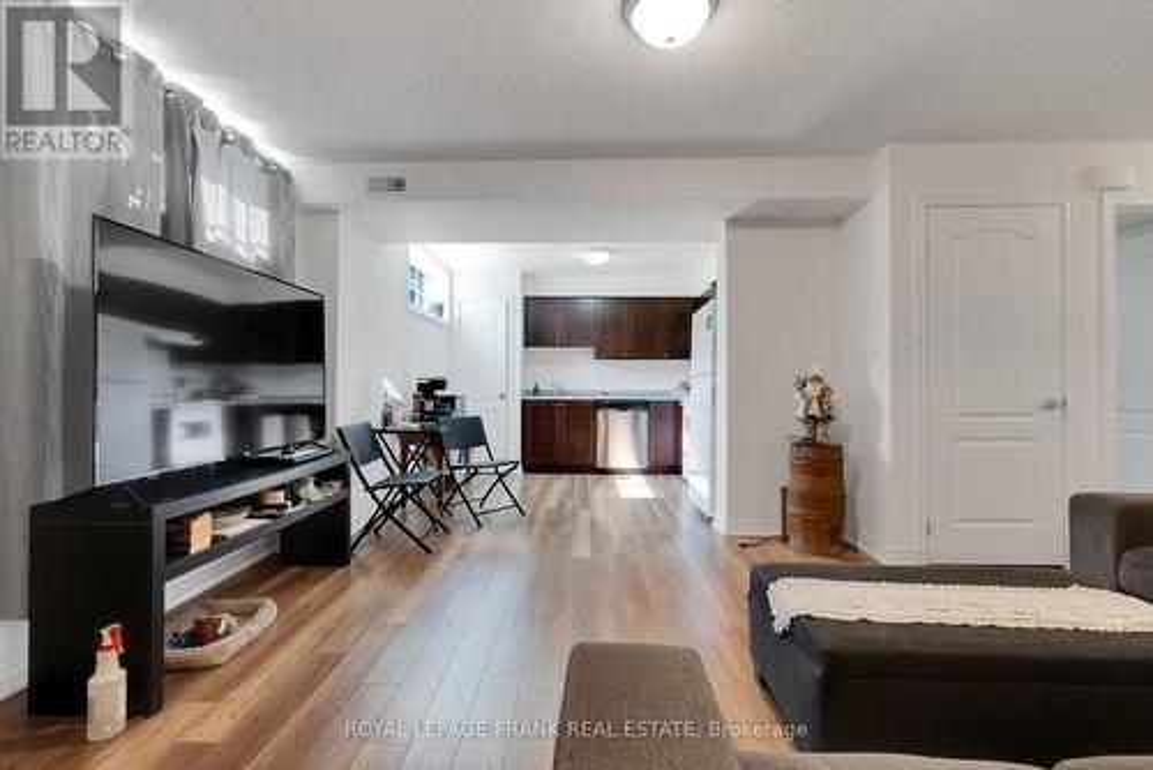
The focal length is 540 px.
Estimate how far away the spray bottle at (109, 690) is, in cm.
151.1
